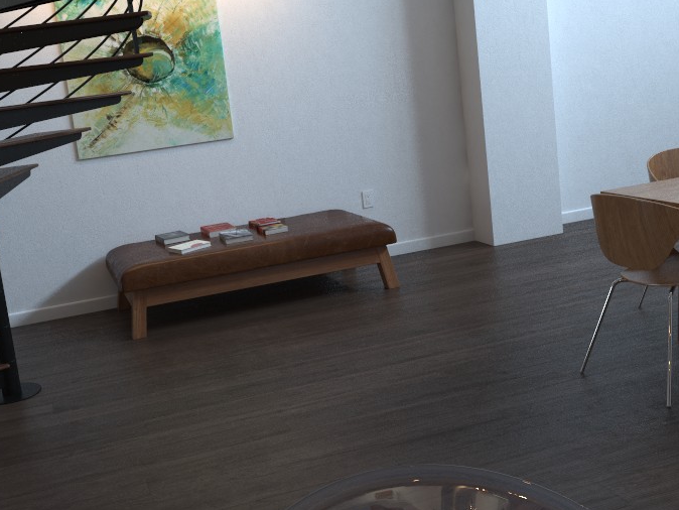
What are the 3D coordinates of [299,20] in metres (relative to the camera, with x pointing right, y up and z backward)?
(-0.28, 1.68, -6.34)

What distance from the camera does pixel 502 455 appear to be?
341 cm

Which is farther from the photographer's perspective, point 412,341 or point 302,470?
point 412,341

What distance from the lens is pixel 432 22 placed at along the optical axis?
6695 mm

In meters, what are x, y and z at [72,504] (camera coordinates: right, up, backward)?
(-1.00, -0.93, -3.33)

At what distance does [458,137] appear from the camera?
6.92 m

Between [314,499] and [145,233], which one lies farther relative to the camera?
[145,233]

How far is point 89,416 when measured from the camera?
13.8 ft

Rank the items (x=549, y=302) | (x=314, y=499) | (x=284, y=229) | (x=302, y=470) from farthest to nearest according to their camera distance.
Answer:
1. (x=284, y=229)
2. (x=549, y=302)
3. (x=302, y=470)
4. (x=314, y=499)

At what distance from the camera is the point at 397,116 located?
6718 mm

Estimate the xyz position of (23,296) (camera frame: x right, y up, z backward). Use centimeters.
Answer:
(-215, -29, -598)

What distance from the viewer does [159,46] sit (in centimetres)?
601

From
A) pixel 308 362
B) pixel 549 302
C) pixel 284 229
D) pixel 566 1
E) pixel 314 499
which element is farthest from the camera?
pixel 566 1

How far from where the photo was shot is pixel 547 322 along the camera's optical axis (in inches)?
193

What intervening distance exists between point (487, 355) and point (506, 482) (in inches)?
135

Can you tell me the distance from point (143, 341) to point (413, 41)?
3.04 m

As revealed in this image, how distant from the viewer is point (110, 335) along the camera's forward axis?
5533 mm

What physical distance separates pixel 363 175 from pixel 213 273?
171cm

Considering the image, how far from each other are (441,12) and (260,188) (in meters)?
1.92

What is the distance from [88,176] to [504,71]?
311 cm

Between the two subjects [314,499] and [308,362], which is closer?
[314,499]

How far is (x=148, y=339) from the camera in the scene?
17.6 feet

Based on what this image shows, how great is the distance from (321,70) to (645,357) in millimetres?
3239
